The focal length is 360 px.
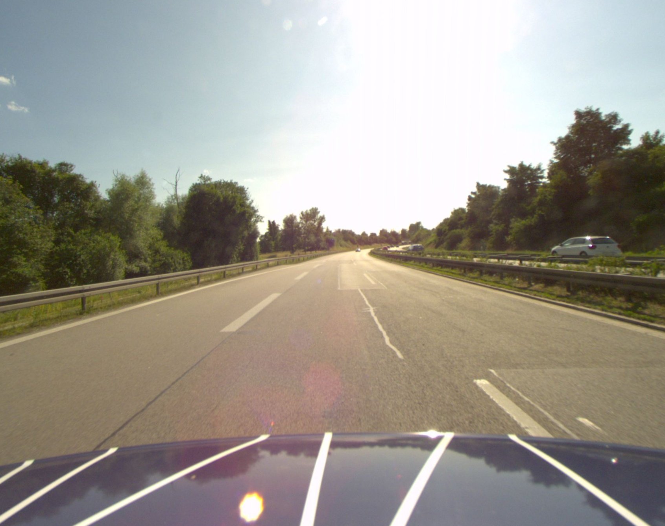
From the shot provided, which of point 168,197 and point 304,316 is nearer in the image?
point 304,316

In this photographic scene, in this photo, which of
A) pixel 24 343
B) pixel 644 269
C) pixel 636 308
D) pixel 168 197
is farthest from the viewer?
pixel 168 197

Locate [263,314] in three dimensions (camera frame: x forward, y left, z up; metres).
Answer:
(9.41, 1.82, -1.33)

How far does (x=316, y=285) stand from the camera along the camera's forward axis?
53.8 ft

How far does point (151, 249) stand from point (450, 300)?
37801 millimetres

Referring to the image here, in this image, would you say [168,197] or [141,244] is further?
[168,197]

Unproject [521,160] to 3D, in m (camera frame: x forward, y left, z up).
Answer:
(58.43, -30.92, 16.75)

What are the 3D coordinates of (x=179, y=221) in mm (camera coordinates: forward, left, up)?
(55945, 24059, 6598)

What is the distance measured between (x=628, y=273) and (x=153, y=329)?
36.7ft

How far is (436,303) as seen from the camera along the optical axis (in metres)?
10.5

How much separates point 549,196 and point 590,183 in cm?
440

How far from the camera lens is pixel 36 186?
2914 cm

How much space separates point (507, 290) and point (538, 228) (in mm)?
38153

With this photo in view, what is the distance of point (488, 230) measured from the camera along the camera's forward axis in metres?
59.6

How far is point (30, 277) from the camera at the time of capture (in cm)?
2323

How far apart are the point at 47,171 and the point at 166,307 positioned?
1117 inches

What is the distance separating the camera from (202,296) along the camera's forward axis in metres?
13.6

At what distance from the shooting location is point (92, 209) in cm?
3276

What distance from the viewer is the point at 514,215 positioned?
176 ft

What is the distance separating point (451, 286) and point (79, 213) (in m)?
32.4

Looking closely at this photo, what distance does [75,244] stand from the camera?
26934 mm

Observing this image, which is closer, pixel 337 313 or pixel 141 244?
pixel 337 313

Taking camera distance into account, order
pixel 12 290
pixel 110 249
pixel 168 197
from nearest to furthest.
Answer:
pixel 12 290
pixel 110 249
pixel 168 197
